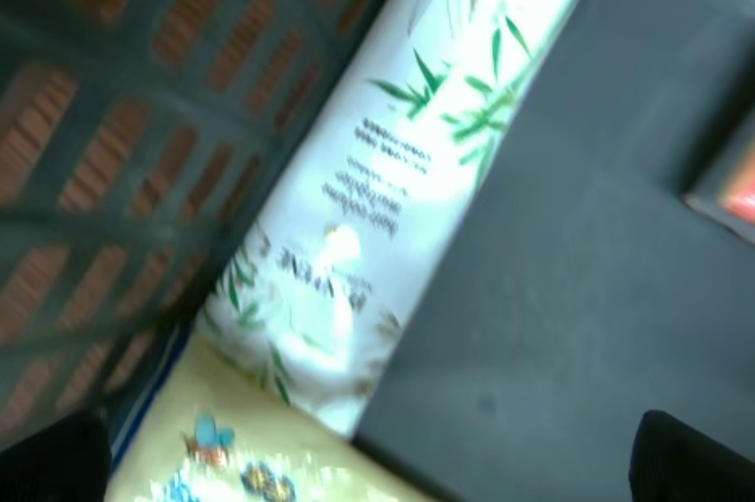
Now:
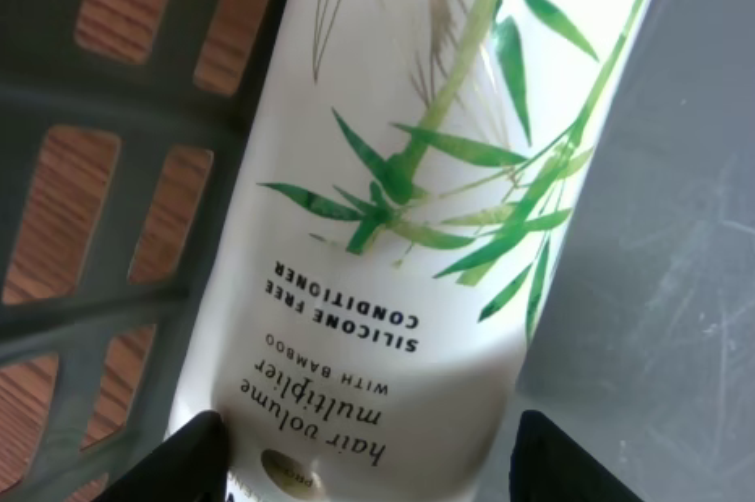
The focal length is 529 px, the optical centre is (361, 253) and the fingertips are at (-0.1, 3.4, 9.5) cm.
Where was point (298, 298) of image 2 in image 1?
[374, 138]
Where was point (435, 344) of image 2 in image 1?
[436, 172]
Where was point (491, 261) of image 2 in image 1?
[468, 135]
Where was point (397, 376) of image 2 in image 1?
[414, 187]
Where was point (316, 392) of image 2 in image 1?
[371, 190]
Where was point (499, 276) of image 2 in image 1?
[470, 144]
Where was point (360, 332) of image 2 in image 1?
[402, 159]
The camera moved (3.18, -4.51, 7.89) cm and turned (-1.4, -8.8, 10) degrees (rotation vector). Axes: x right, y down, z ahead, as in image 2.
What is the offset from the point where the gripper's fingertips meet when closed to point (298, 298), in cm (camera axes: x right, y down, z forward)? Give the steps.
Same point in image 1: (374, 138)
Lens distortion: small
With the camera's turn undone = (374, 138) rotated by (1.4, 8.8, -10) degrees = (434, 115)
Shift in y = 115 - 298 = -183 px
Pixels from centre = 115 - 253 = -138 px
Depth = (focal length · move down - pixels from centre · move ahead) / shift = (529 · (-4.51) - (-138) · 7.89) / (-183) = (-2385.79 - (-1088.82)) / (-183) = -1296.97 / (-183) = 7.1 cm
Right of the camera = (x - centre x) · depth / focal length = (298 - 361) · 7.1 / 529 = -0.8 cm
Down from the camera = (y - centre y) · depth / focal length = (298 - 253) · 7.1 / 529 = 0.6 cm
From the fingertips = (right, down, depth) - fingertips = (-0.8, 0.6, 7.1) - (-0.1, 3.4, 9.5) = (-0.7, -2.8, -2.4) cm
Between the fingers? no
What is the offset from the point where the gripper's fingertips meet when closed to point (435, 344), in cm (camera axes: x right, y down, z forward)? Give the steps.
Same point in image 1: (436, 172)
Lens distortion: small
With the camera's turn undone = (436, 172) rotated by (1.4, 8.8, -10) degrees = (504, 136)
Shift in y = 136 - 344 = -208 px
Pixels from centre = 136 - 253 = -117 px
Depth = (focal length · move down - pixels from centre · move ahead) / shift = (529 · (-4.51) - (-117) · 7.89) / (-208) = (-2385.79 - (-923.13)) / (-208) = -1462.66 / (-208) = 7.0 cm
Right of the camera = (x - centre x) · depth / focal length = (435 - 361) · 7.0 / 529 = 1.0 cm
Down from the camera = (y - centre y) · depth / focal length = (344 - 253) · 7.0 / 529 = 1.2 cm
From the fingertips = (right, down, depth) - fingertips = (1.0, 1.2, 7.0) - (-0.1, 3.4, 9.5) = (1.1, -2.2, -2.5) cm
Between the fingers? no
